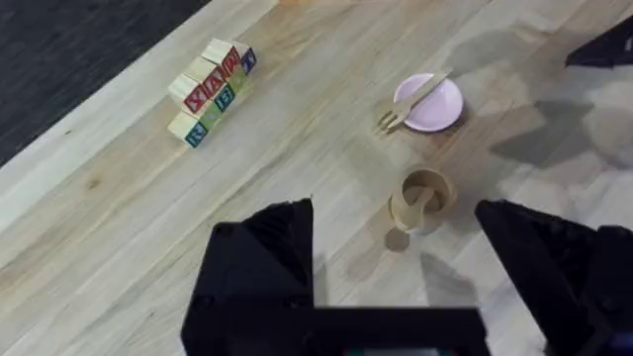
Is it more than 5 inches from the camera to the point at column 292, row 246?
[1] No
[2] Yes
2

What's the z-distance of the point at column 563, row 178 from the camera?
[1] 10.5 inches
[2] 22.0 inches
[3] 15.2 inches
3

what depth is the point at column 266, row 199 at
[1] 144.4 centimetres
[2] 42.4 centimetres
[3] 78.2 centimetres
2

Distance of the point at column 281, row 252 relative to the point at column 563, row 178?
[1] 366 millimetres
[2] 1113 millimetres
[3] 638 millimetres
1

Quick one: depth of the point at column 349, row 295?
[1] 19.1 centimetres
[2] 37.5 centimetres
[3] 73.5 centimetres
2

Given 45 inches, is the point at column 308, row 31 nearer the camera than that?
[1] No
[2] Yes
2

